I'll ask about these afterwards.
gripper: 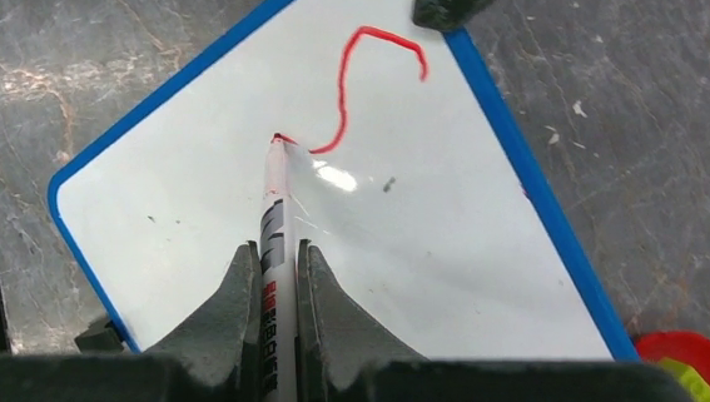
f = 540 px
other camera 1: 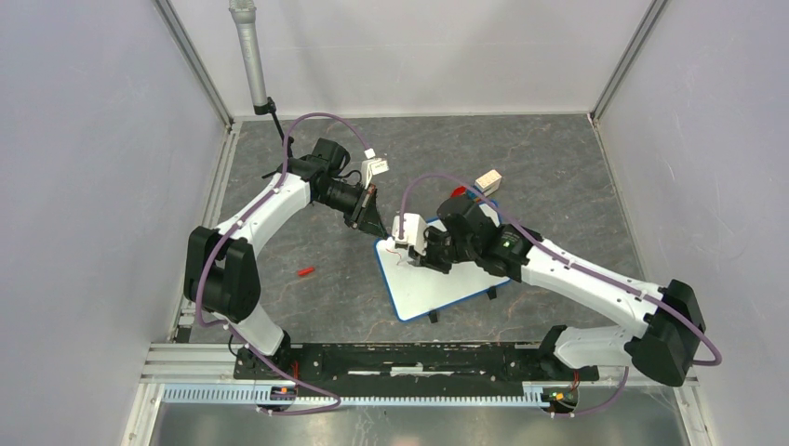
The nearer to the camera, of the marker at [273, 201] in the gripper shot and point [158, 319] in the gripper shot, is the marker at [273, 201] in the gripper shot.
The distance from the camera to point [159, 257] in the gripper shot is 23 centimeters.
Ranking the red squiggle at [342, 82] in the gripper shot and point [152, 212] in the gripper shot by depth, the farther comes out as point [152, 212] in the gripper shot.
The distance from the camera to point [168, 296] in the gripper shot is 24 centimeters.
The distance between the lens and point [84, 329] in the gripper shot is 28 centimeters.
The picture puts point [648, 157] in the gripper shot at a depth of 37 centimeters.
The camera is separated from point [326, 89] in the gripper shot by 18 centimeters.
